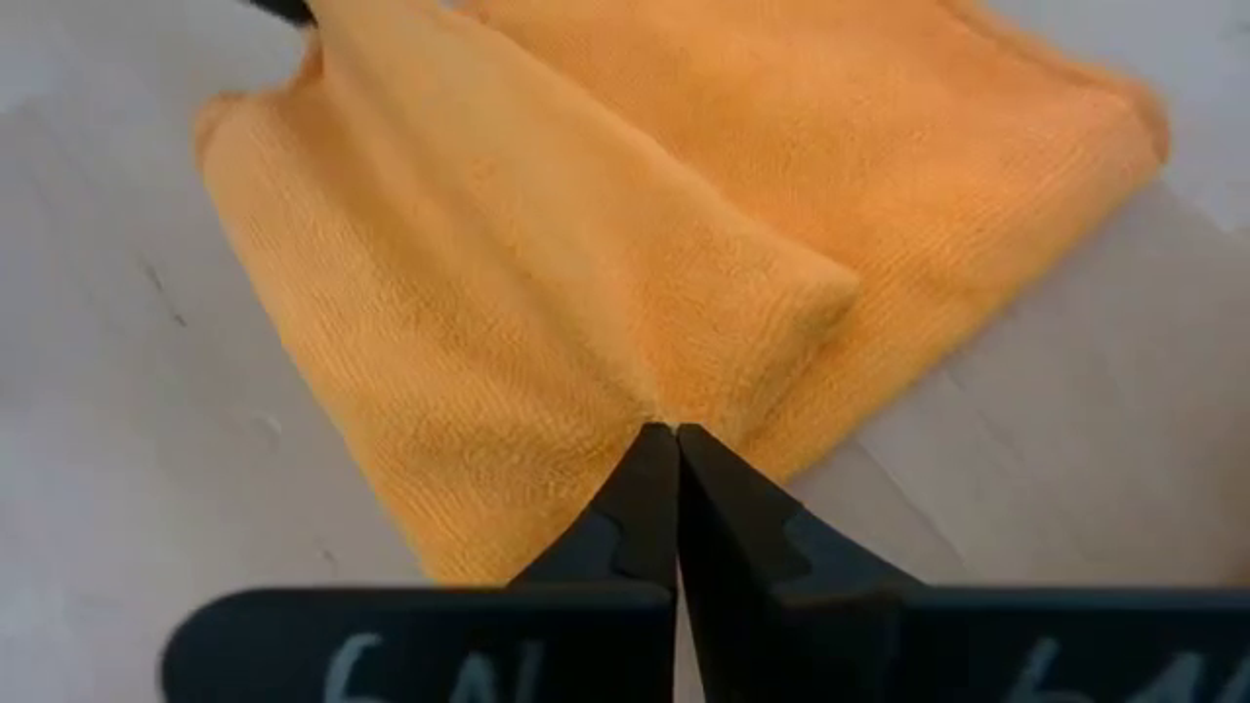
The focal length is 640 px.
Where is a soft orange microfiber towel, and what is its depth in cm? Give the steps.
Pixel: (528, 293)
Endpoints: (297, 364), (652, 141)
Size in the image = √((652 - 297)² + (364 - 141)²) = 419 px
Real size ≈ 9.6 cm
Depth = focal length · real size / size in the image = 640 · 9.6 / 419 = 14.7 cm
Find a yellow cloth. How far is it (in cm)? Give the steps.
Pixel: (540, 254)
Endpoints: (281, 337), (1052, 56)
Size in the image = √((1052 - 281)² + (337 - 56)²) = 821 px
Real size ≈ 19.1 cm
Depth = focal length · real size / size in the image = 640 · 19.1 / 821 = 14.9 cm
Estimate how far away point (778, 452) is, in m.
0.134
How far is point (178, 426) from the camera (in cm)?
16.4
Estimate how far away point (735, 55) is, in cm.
16.3
